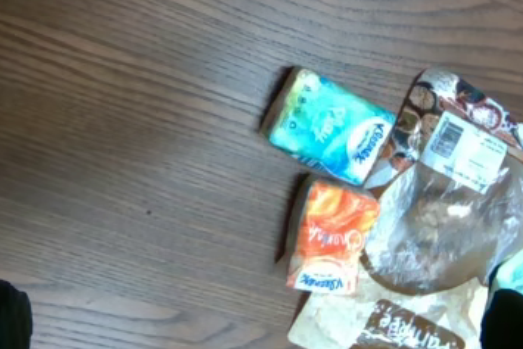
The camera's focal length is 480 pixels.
For alignment with the white barcode label at (464, 152), is a left correction of the hand required?
Nope.
Estimate the distance between the camera and the white barcode label at (464, 152). Give it in millimetres. Roughly is fine.
326 millimeters.
